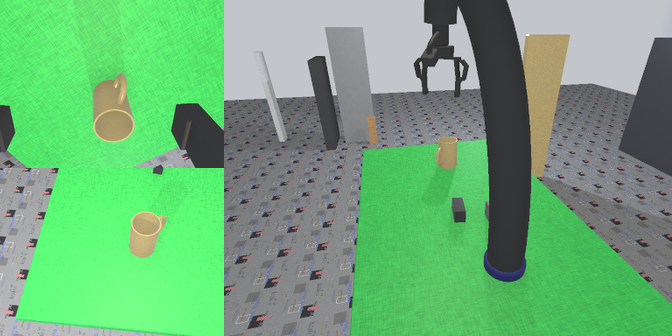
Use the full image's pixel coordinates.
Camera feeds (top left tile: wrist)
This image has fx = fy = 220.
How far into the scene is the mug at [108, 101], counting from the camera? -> 14.2 in
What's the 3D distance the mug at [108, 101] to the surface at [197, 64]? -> 7.6 in
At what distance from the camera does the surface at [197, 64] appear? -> 16.9 in
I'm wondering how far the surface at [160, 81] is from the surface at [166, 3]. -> 5.7 in
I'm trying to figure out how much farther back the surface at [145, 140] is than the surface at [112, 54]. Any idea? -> 4.0 in
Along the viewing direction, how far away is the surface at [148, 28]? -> 15.4 in
